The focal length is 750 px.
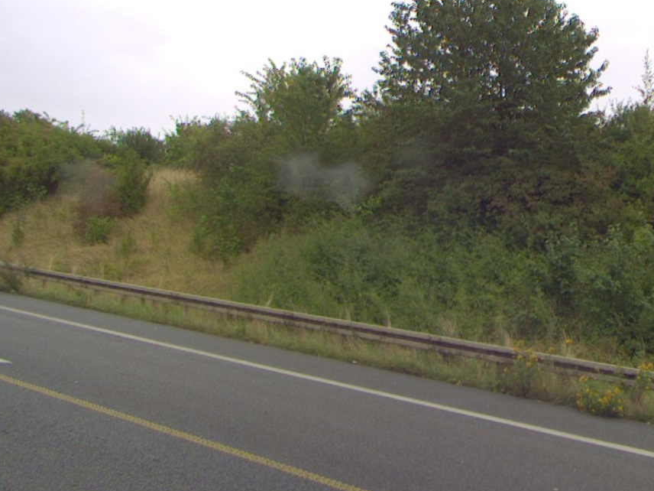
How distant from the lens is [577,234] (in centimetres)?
2000

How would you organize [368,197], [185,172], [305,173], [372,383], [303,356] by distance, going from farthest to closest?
1. [185,172]
2. [305,173]
3. [368,197]
4. [303,356]
5. [372,383]

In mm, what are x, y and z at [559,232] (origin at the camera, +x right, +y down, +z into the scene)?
(6284, -390, 19841)

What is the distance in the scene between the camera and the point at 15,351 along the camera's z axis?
37.4 feet

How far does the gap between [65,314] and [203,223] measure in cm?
1225

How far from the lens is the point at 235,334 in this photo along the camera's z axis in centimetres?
1782

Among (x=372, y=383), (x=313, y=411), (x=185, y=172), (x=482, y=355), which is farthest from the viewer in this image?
(x=185, y=172)

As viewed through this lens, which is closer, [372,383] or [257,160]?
[372,383]

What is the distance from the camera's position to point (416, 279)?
1880 centimetres

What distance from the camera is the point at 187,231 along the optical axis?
31.3 meters

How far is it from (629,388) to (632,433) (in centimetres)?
237

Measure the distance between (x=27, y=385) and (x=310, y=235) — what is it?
611 inches

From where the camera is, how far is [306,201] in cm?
2790

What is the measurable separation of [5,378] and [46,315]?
9198 millimetres

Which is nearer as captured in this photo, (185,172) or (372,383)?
(372,383)

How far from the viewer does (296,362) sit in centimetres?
1393

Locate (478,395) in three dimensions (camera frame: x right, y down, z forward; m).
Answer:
(2.46, 2.35, 11.99)

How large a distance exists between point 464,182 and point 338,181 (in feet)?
15.9

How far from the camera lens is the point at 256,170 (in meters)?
30.3

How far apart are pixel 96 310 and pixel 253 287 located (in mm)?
4160

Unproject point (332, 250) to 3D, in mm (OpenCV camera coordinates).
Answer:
(209, 135, 22528)

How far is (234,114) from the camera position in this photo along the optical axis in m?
38.1

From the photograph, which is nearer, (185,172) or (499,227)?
(499,227)
